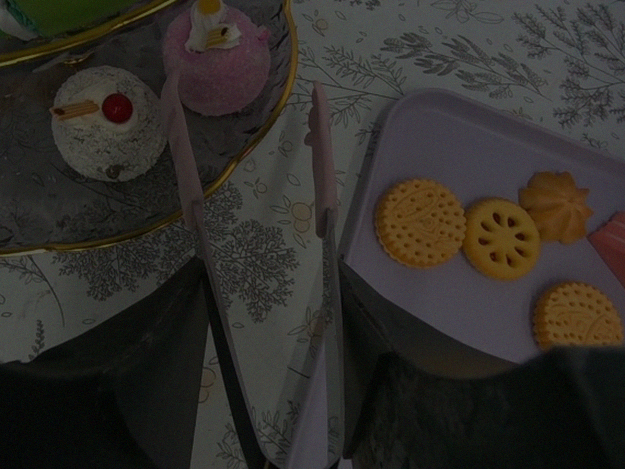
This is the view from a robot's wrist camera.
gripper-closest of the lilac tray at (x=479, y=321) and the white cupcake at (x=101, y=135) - the white cupcake
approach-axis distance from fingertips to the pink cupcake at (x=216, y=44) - 5 in
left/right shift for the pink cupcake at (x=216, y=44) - left by 1 in
